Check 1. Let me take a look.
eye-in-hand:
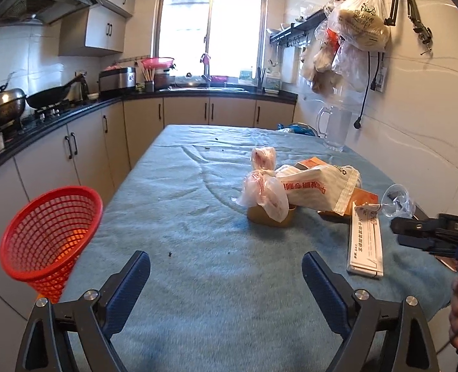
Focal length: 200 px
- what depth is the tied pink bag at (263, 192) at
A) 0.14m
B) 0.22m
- B
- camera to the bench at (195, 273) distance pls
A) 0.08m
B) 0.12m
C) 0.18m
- C
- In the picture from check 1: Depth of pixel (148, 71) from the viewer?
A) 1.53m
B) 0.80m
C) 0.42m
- A
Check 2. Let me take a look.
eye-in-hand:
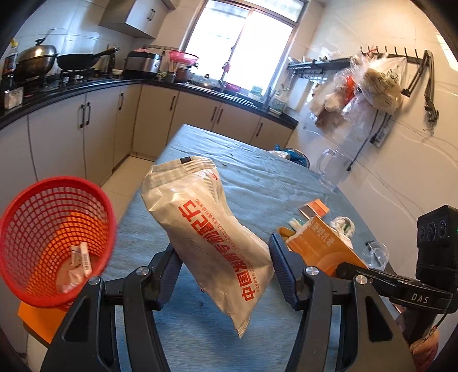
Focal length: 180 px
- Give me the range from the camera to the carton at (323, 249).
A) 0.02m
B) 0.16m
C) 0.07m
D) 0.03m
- B
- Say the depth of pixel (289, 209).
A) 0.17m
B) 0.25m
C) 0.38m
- C
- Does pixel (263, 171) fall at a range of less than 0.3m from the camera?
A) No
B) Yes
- A
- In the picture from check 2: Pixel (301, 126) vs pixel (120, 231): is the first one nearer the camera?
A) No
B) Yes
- A
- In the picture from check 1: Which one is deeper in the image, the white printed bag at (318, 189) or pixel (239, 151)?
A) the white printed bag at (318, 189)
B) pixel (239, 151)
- B
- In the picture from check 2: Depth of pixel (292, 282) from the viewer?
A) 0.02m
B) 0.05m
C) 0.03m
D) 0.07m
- D
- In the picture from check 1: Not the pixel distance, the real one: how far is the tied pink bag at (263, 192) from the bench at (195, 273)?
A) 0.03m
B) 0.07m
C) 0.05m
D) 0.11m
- D
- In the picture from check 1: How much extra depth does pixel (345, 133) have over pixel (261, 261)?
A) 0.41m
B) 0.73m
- A
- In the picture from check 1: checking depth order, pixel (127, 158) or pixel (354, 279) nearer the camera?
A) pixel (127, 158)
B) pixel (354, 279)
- B
